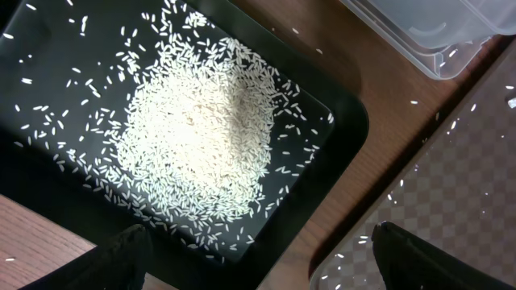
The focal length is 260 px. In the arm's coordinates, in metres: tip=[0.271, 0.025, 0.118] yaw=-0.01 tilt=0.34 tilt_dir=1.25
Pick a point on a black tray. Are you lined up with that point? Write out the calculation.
Black tray: pixel (45, 189)
Spot straight below the gripper: (243, 166)
Gap right in the image ≈ -0.148 m
Gap up in the image ≈ -0.013 m
Image right, in the arm's axes = (cos(yaw), sin(yaw)) = (cos(-0.01), sin(-0.01)) = (1.000, -0.010)
Image up, in the arm's axes = (-sin(yaw), cos(yaw)) = (0.010, 1.000)
Move = gap right × image right + gap up × image up = -0.148 × (1.000, -0.010) + (-0.013) × (0.010, 1.000) = (-0.148, -0.012) m
New position = tip + move = (0.271, 0.025) + (-0.148, -0.012) = (0.123, 0.013) m
Length of the move = √((-0.148)² + (-0.012)²) = 0.148 m
Lined up (within 0.02 m)? 0.148 ≥ 0.02, so no
